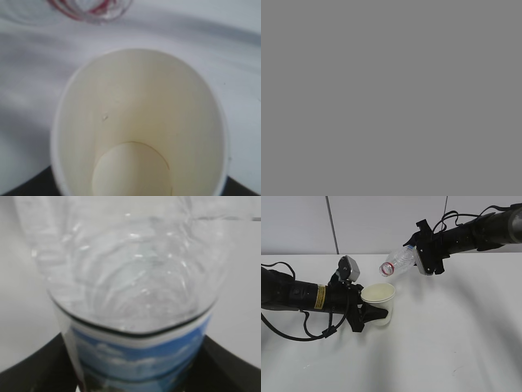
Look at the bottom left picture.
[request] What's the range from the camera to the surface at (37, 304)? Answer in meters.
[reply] 0.208 m.
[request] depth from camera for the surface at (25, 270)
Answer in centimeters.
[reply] 19.3 cm.
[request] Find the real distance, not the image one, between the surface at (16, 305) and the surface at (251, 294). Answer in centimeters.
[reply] 29.9 cm.
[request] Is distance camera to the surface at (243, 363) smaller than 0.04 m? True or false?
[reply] False.
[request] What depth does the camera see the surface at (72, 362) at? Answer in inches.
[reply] 3.6 in.
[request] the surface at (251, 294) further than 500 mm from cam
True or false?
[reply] False.
